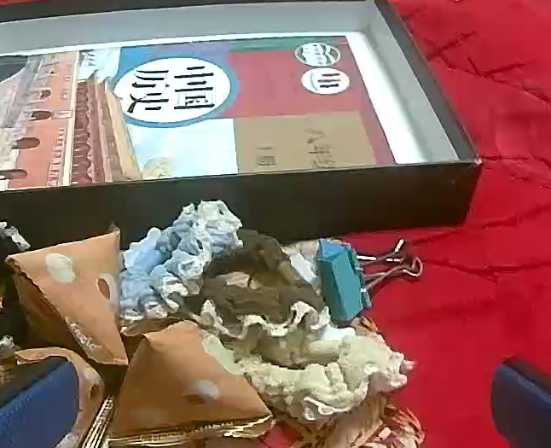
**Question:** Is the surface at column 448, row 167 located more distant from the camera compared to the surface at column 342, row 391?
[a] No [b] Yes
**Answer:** [b] Yes

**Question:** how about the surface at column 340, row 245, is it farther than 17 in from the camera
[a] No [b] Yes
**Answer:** [a] No

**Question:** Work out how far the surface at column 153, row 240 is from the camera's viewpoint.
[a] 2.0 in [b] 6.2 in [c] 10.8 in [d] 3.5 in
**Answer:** [c] 10.8 in

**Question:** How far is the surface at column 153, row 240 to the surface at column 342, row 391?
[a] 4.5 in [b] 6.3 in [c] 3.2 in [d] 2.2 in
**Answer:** [a] 4.5 in

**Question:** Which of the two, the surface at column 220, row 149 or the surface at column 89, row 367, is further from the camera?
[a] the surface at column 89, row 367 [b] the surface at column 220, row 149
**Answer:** [b] the surface at column 220, row 149

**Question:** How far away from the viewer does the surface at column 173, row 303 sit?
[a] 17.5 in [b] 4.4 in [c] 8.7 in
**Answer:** [c] 8.7 in

